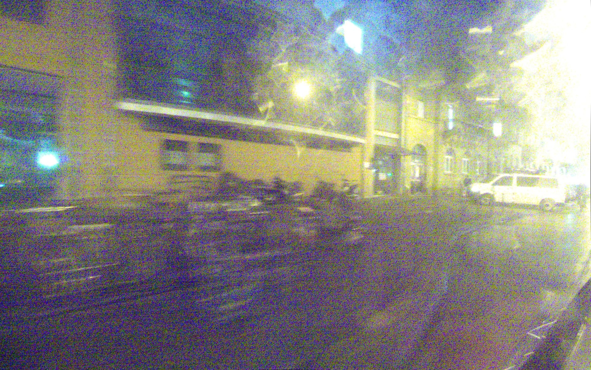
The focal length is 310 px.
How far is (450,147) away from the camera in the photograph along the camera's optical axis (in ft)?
78.1

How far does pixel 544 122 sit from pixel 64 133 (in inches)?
2138

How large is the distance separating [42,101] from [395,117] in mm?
18678

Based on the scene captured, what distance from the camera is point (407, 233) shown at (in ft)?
25.7

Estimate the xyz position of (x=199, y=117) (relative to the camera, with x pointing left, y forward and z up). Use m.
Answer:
(3.23, 10.71, 2.16)

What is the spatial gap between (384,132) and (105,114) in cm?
1525

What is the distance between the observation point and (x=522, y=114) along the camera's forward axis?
36.1 meters

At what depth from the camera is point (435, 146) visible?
2287 cm

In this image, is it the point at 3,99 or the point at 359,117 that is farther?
the point at 359,117

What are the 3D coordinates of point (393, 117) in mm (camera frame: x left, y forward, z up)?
(-6717, 20048, 4057)

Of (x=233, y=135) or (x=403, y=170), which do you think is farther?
(x=403, y=170)

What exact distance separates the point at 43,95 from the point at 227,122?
633 centimetres

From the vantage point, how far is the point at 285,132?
14.1m

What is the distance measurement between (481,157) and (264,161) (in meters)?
25.2

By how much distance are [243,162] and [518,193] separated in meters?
13.2

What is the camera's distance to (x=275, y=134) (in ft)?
44.7

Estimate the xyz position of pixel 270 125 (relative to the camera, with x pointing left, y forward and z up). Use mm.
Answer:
(840, 12288, 2139)

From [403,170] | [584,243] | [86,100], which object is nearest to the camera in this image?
[584,243]

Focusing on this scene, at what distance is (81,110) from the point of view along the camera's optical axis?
29.8 ft

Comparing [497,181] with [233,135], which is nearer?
[233,135]

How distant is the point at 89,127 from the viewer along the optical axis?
364 inches

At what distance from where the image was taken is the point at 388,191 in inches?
804

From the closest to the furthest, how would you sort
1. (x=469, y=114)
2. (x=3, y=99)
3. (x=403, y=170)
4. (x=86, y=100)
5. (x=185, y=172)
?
(x=86, y=100)
(x=185, y=172)
(x=3, y=99)
(x=403, y=170)
(x=469, y=114)
